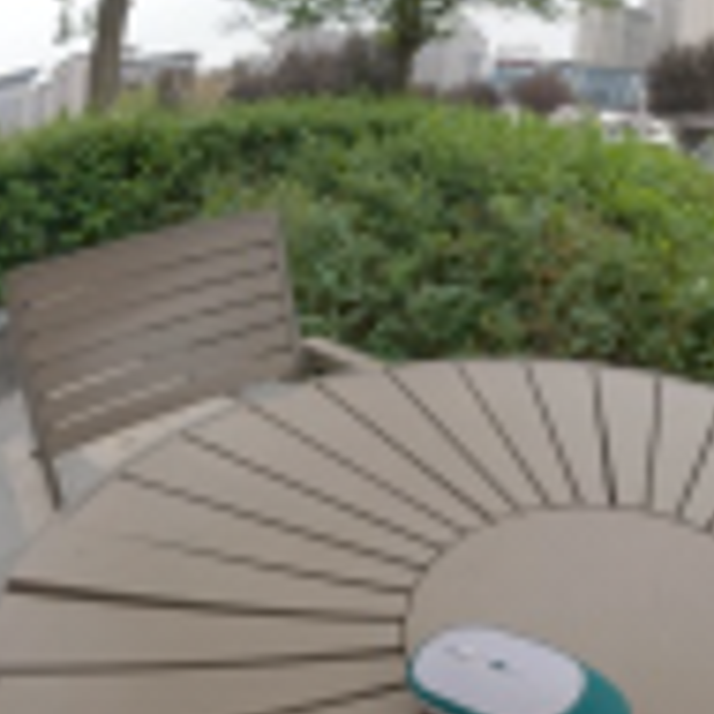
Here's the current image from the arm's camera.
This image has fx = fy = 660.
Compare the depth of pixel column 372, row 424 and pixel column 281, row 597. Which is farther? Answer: Pixel column 372, row 424
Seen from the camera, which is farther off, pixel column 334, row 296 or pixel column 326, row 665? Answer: Pixel column 334, row 296
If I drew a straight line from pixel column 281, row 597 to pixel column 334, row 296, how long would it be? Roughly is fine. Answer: 217cm
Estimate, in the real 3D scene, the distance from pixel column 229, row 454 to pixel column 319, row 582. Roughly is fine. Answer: 18cm
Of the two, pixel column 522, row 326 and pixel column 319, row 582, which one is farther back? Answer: Pixel column 522, row 326
